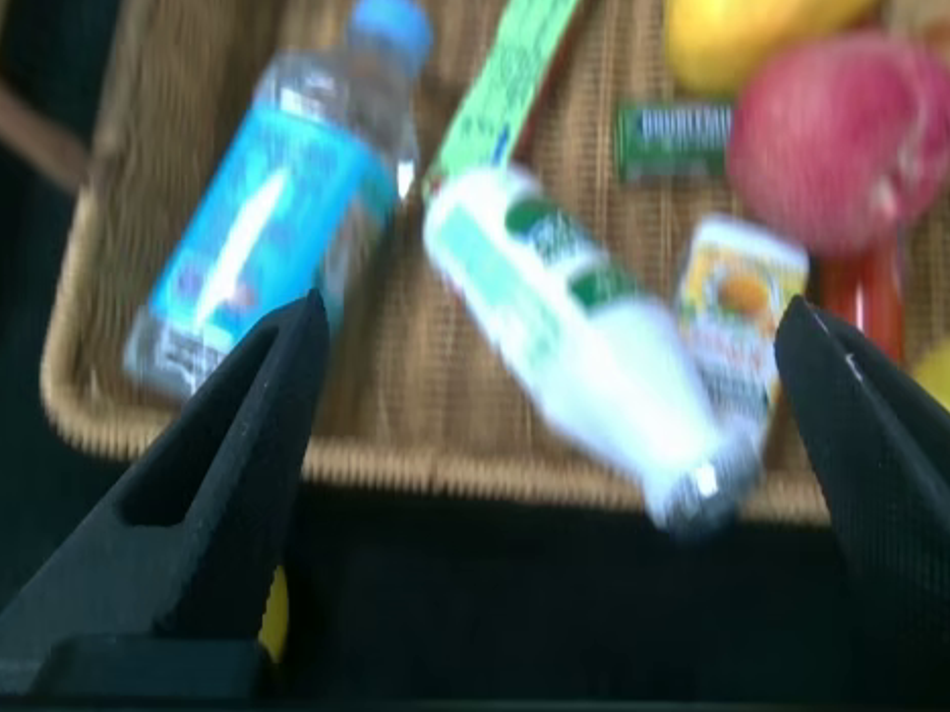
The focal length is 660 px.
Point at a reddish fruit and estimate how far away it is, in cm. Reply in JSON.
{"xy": [853, 112], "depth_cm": 19.8}
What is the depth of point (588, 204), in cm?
28.5
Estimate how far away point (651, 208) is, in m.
0.28
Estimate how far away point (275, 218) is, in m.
0.23
